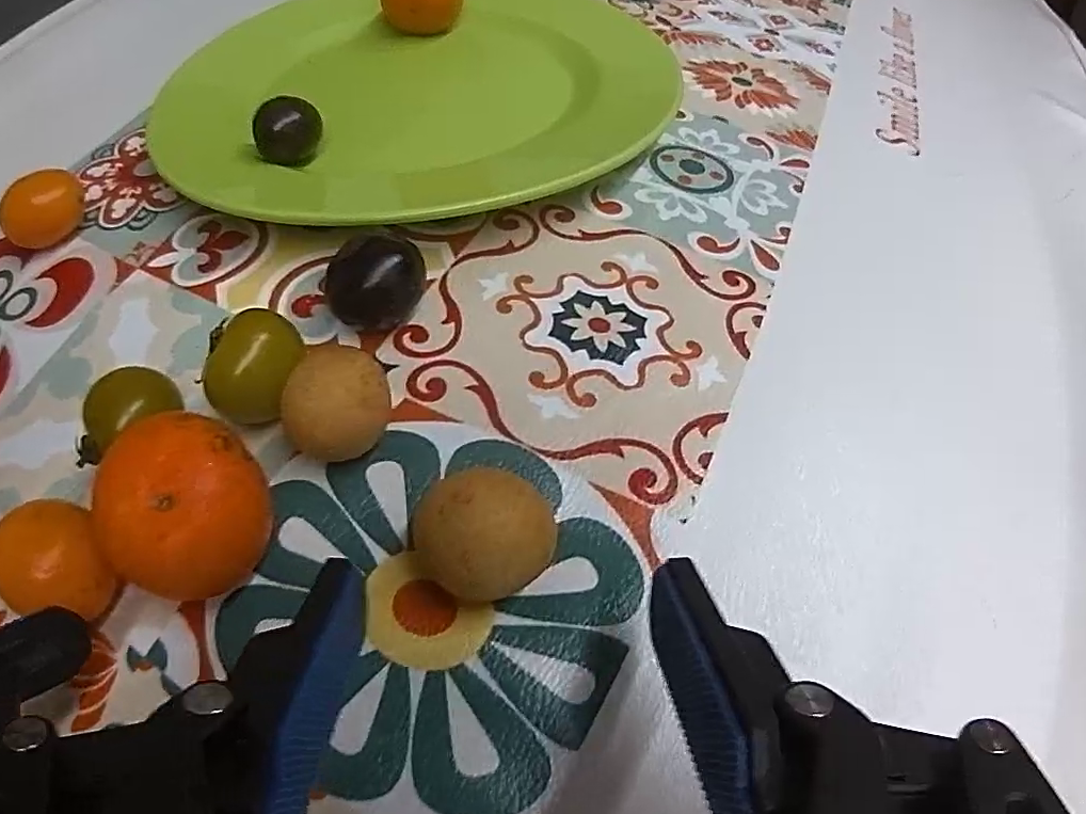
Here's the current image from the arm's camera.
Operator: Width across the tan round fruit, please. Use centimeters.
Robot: 2.9
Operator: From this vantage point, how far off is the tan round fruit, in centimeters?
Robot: 12.5
